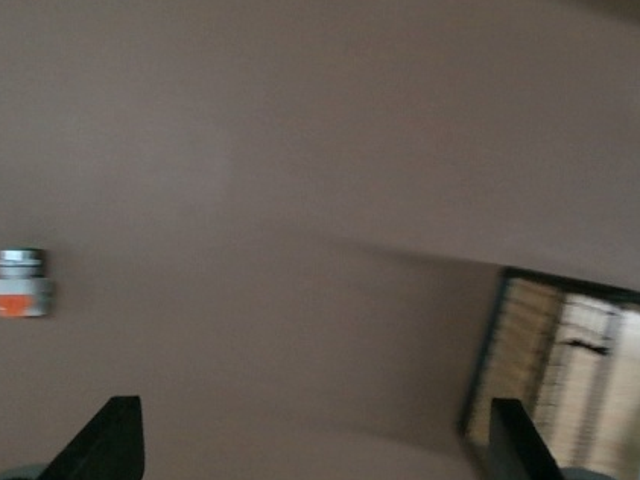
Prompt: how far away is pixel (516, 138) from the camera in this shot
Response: 52.8 cm

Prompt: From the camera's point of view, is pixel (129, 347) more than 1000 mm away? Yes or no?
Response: no

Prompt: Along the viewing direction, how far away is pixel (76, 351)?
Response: 56.9 cm

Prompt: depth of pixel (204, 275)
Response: 55.6 cm

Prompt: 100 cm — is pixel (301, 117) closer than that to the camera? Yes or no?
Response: yes

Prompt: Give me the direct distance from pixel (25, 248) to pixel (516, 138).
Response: 47.2 cm

